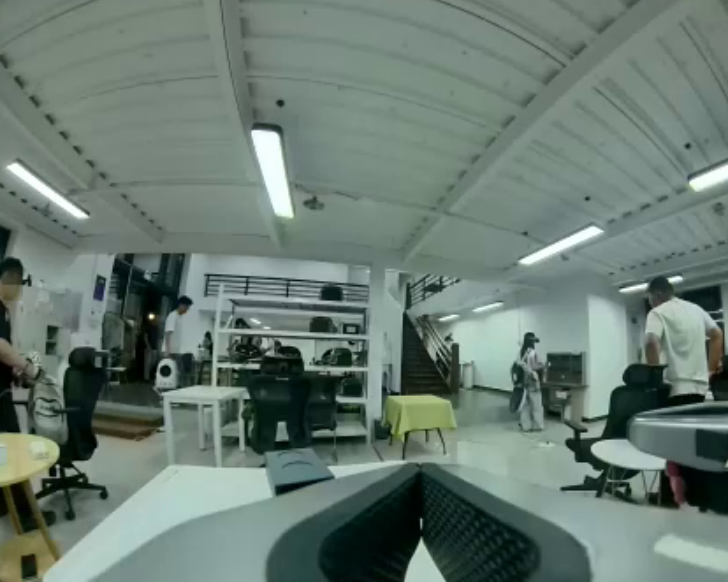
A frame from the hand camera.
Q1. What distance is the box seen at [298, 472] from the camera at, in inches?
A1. 23.1

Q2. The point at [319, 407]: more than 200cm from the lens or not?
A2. yep

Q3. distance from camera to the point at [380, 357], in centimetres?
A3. 366.9

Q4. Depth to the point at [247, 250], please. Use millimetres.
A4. 3913

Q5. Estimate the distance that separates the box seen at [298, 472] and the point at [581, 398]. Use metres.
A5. 4.928

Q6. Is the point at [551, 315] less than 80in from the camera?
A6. nope

